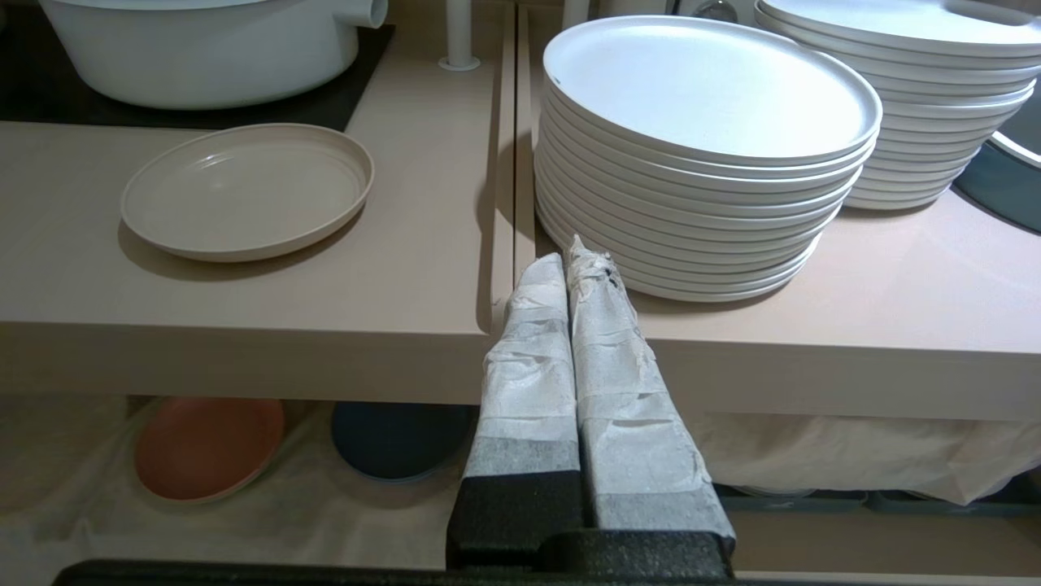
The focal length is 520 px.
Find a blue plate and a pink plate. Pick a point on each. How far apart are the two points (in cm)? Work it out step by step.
Blue plate: at (399, 439), depth ≈ 74.8 cm
Pink plate: at (209, 446), depth ≈ 73.8 cm
Difference across the image ≈ 27.1 cm
Depth difference = 74.8 − 73.8 = 1.0 cm
Total distance = √(difference across the image² + depth difference²) = √(27.1² + 1.0²) = 27.1 cm
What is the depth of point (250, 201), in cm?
44.1
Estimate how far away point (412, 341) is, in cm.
35.8
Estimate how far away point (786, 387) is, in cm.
38.6
